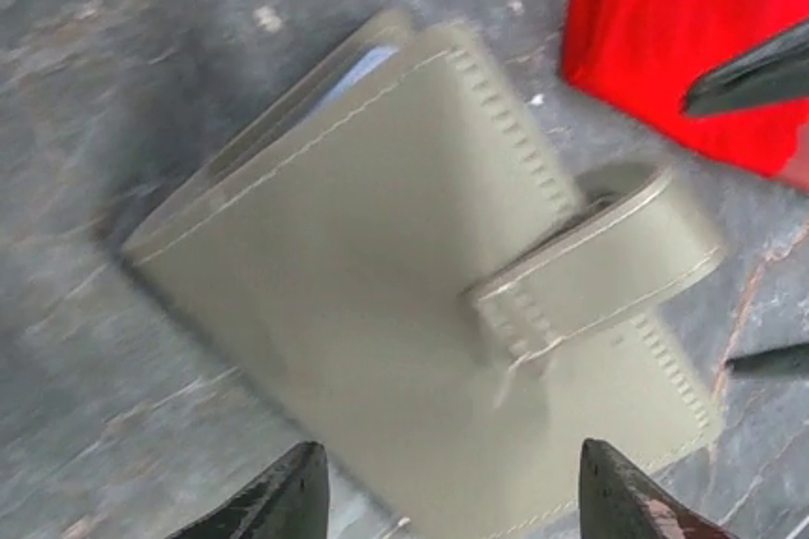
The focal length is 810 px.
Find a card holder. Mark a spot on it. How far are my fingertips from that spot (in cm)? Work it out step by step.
Where the fingertips would meet: at (450, 463), depth: about 14.9 cm
Card holder: at (385, 284), depth: about 14.7 cm
Ahead = object depth - fingertip depth = 14.7 - 14.9 = -0.2 cm
Right of the fingertips: about -1.2 cm
Down from the fingertips: about -3.2 cm
Distance = sqrt(ahead^2 + right^2 + down^2) = sqrt((-0.2)^2 + (-1.2)^2 + (-3.2)^2) = 3.4 cm
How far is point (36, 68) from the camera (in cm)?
14.1
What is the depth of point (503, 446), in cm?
17.3
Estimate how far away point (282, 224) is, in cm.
14.0
